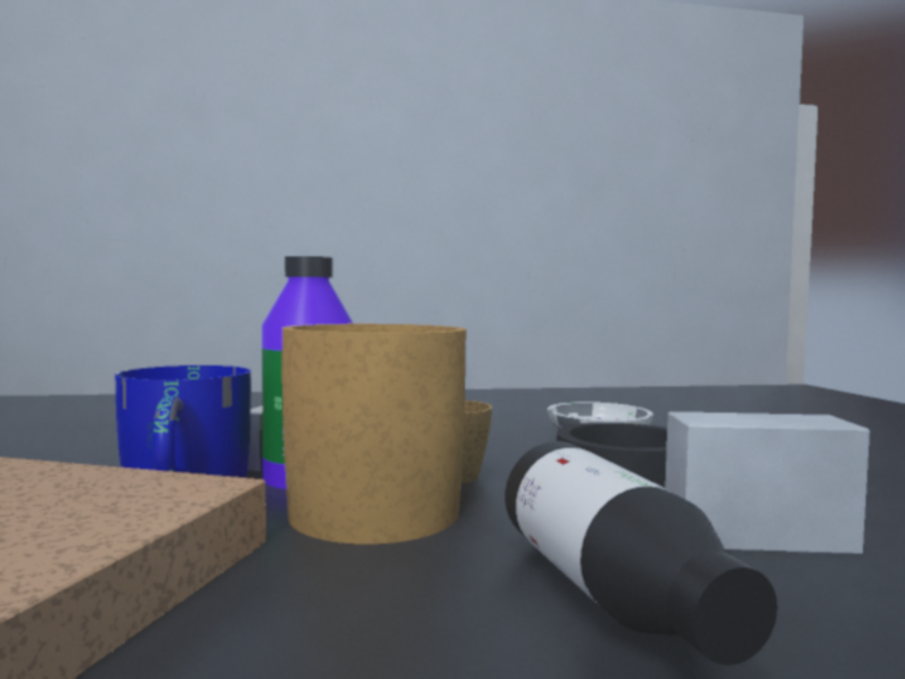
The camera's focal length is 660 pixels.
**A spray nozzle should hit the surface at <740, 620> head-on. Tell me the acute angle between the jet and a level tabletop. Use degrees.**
About 0°

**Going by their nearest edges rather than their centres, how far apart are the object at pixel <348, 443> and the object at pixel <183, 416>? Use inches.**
About 1.5 inches

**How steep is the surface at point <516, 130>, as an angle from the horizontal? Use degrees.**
About 90°

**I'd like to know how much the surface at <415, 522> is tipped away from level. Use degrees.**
About 87°

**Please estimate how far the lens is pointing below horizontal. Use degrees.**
About 4°

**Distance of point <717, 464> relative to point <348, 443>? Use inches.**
About 6.8 inches

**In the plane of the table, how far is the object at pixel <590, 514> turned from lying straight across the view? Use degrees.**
About 73°

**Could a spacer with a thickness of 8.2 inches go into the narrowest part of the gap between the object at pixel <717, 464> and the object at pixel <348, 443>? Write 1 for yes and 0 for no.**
0

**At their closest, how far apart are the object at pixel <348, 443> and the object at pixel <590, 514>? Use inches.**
About 1.4 inches

